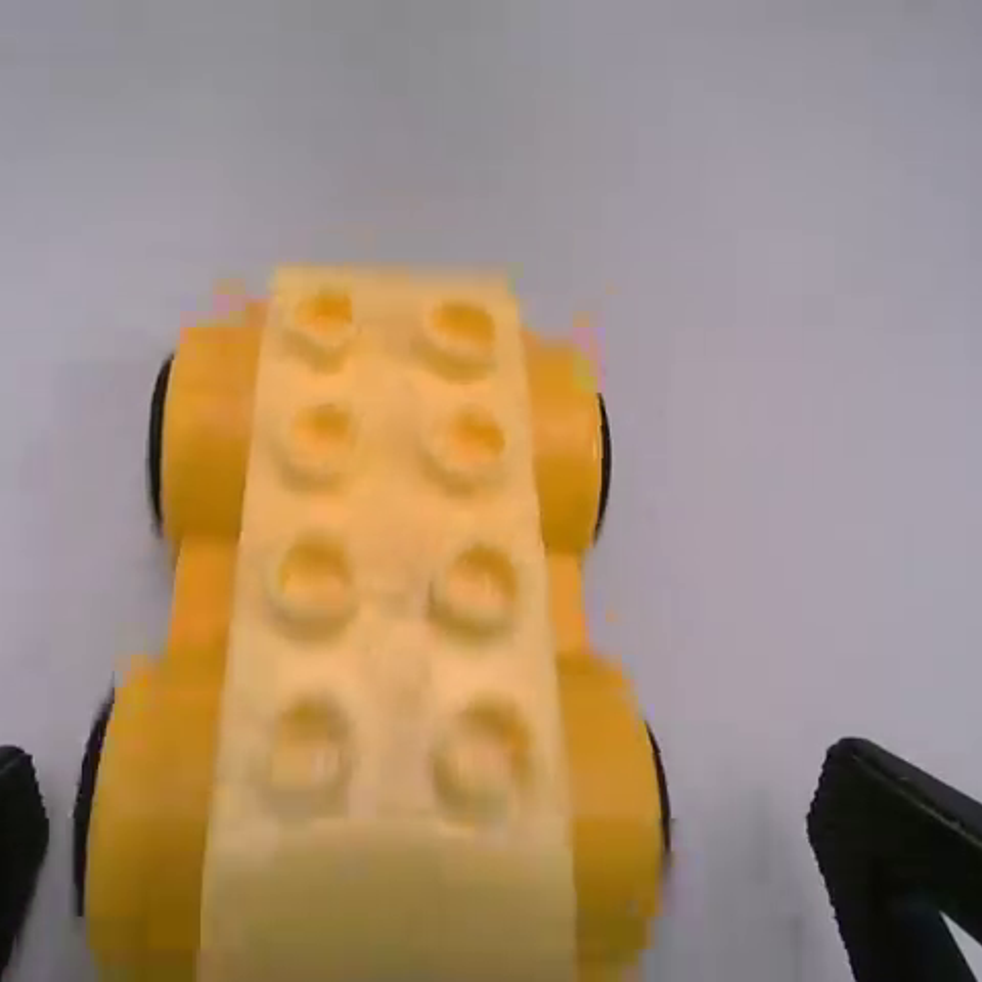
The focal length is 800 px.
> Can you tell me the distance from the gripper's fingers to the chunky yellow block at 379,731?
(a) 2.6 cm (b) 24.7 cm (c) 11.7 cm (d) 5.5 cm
a
